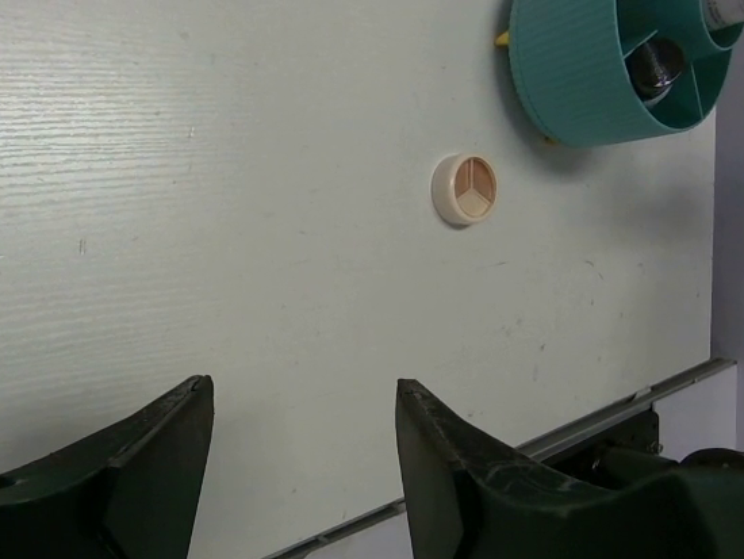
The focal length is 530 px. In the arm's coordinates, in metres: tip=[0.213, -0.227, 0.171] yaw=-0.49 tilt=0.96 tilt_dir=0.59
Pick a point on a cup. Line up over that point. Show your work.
Cup: pixel (582, 88)
Going straight down, the gripper lands at: (148, 341)
Gap right in the image ≈ 0.258 m
Gap up in the image ≈ 0.157 m
Image right, in the arm's axes = (cos(yaw), sin(yaw)) = (cos(-0.49), sin(-0.49)) = (0.882, -0.471)
Image up, in the arm's axes = (-sin(yaw), cos(yaw)) = (0.471, 0.882)
Move = gap right * image right + gap up * image up = 0.258 * (0.882, -0.471) + 0.157 * (0.471, 0.882) = (0.302, 0.017) m
New position = tip + move = (0.213, -0.227) + (0.302, 0.017) = (0.515, -0.210) m
Length of the move = sqrt(0.302^2 + 0.017^2) = 0.302 m
Already lined up (within 0.02 m)? 0.302 >= 0.02, so no
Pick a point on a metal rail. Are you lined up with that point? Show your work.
Metal rail: pixel (576, 431)
Going straight down, the gripper lands at: (148, 341)
Gap right in the image ≈ 0.378 m
Gap up in the image ≈ -0.102 m
Image right, in the arm's axes = (cos(yaw), sin(yaw)) = (cos(-0.49), sin(-0.49)) = (0.882, -0.471)
Image up, in the arm's axes = (-sin(yaw), cos(yaw)) = (0.471, 0.882)
Move = gap right * image right + gap up * image up = 0.378 * (0.882, -0.471) + (-0.102) * (0.471, 0.882) = (0.285, -0.268) m
New position = tip + move = (0.213, -0.227) + (0.285, -0.268) = (0.498, -0.495) m
Length of the move = sqrt(0.285^2 + (-0.268)^2) = 0.391 m
Lined up (within 0.02 m)? 0.391 >= 0.02, so no
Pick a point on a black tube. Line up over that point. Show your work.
Black tube: pixel (656, 65)
Going straight down, the gripper lands at: (148, 341)
Gap right in the image ≈ 0.267 m
Gap up in the image ≈ 0.160 m
Image right, in the arm's axes = (cos(yaw), sin(yaw)) = (cos(-0.49), sin(-0.49)) = (0.882, -0.471)
Image up, in the arm's axes = (-sin(yaw), cos(yaw)) = (0.471, 0.882)
Move = gap right * image right + gap up * image up = 0.267 * (0.882, -0.471) + 0.160 * (0.471, 0.882) = (0.311, 0.015) m
New position = tip + move = (0.213, -0.227) + (0.311, 0.015) = (0.524, -0.212) m
Length of the move = sqrt(0.311^2 + 0.015^2) = 0.311 m
Already lined up (within 0.02 m)? 0.311 >= 0.02, so no
